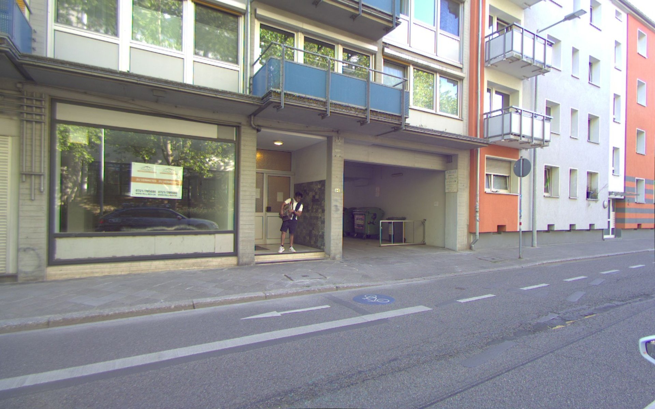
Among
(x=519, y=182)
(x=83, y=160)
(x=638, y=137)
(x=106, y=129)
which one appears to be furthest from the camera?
(x=638, y=137)

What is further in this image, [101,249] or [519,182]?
[519,182]

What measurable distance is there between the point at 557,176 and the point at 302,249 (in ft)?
42.1

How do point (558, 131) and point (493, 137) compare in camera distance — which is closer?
point (493, 137)

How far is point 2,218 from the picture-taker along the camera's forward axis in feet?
20.0

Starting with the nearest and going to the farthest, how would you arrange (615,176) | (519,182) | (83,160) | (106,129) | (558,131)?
1. (106,129)
2. (83,160)
3. (519,182)
4. (558,131)
5. (615,176)

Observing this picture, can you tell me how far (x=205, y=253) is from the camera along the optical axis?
7.83 m

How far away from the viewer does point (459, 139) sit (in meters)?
10.8

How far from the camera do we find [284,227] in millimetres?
9209

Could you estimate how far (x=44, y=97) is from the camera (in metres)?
6.31

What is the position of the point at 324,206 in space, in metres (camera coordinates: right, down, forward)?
(-0.17, -0.02, 9.65)

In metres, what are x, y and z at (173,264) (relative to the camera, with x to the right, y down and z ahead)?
(-3.49, 1.25, 7.50)

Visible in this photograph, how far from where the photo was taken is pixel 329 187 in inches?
371

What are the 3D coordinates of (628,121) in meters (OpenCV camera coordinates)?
(17.10, -4.68, 19.21)

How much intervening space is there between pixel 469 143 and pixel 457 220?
2661 millimetres

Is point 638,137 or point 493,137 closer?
point 493,137

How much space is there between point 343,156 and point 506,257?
19.8 feet

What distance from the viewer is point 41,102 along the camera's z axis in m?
6.25

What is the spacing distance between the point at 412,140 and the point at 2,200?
10.1m

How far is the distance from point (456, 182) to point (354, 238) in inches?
188

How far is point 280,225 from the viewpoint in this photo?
29.9ft

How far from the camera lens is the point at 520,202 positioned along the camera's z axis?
1387cm

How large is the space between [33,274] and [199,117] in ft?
14.3
